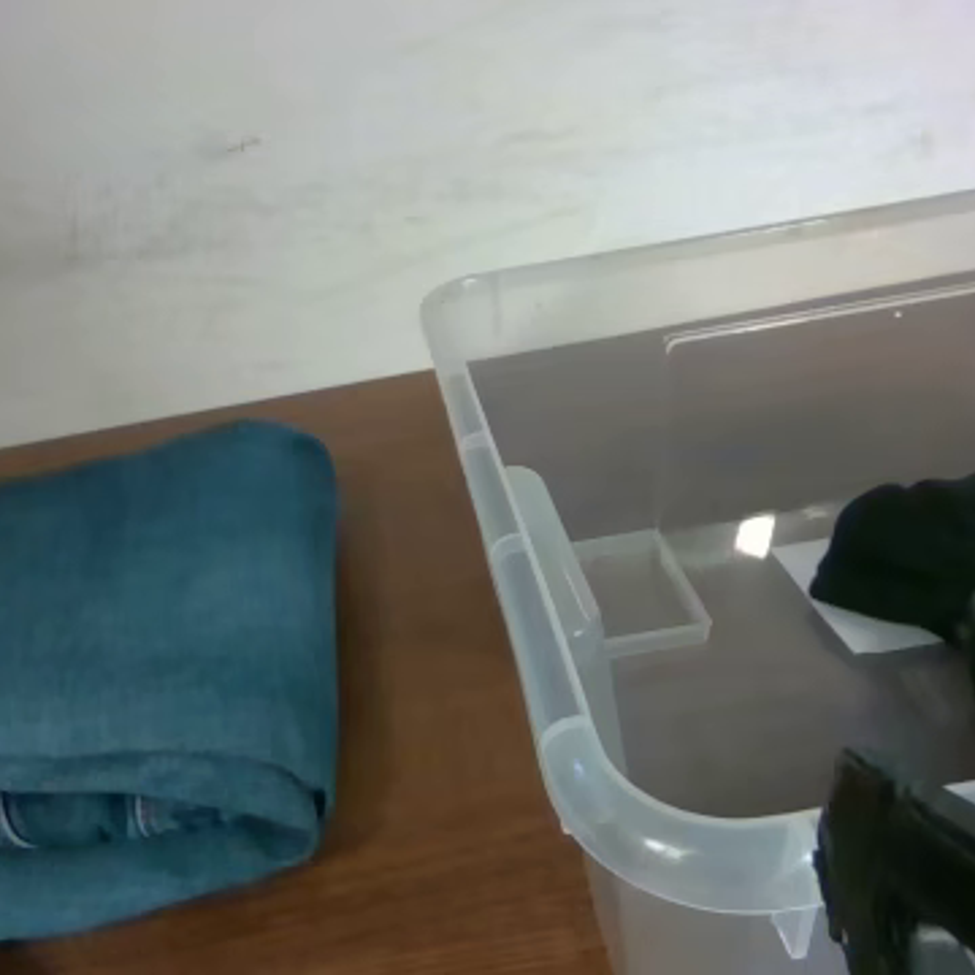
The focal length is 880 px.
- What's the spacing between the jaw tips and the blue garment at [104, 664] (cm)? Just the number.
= 24.8
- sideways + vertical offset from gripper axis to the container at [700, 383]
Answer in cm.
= right 12.6 / down 5.1
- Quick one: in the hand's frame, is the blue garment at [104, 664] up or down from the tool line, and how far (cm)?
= down 12.4
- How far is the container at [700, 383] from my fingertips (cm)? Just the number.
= 31.6
